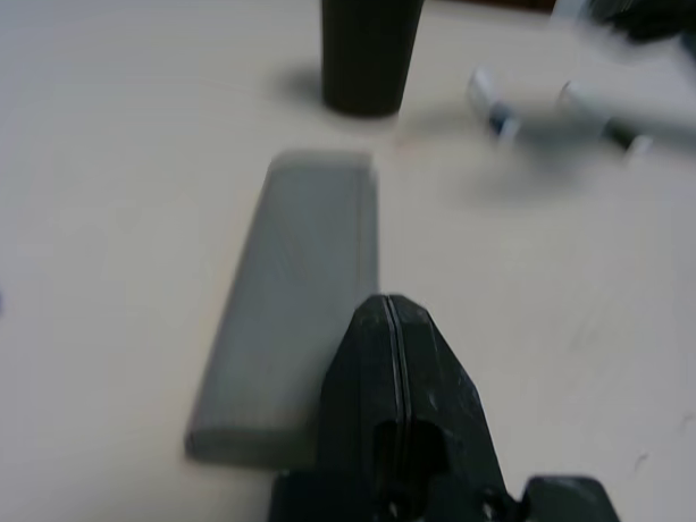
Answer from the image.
Query: Estimate the distance from the camera to the spot at pixel <320, 243>. Use a full sentence.
Result: The distance from the camera to the spot at pixel <320, 243> is 18.1 cm.
Query: Report the depth difference of the spot at pixel <110, 116> with respect to the spot at pixel <565, 447>. Use a full sentence.
Result: In this image, the spot at pixel <110, 116> is behind the spot at pixel <565, 447> by roughly 15.4 cm.
Query: What distance is there between the spot at pixel <320, 243> and the spot at pixel <511, 336>? Use a full sentence.
Result: As the crow flies, the spot at pixel <320, 243> to the spot at pixel <511, 336> is 8.7 cm.
Query: Range to the spot at pixel <115, 226>? Answer in a sentence.
Result: The camera's distance to the spot at pixel <115, 226> comes out to 22.2 cm.
Query: Quick check: how far is the spot at pixel <110, 116> from the spot at pixel <565, 447>? Use a full sentence.
Result: A straight line from the spot at pixel <110, 116> to the spot at pixel <565, 447> would be 32.6 cm long.
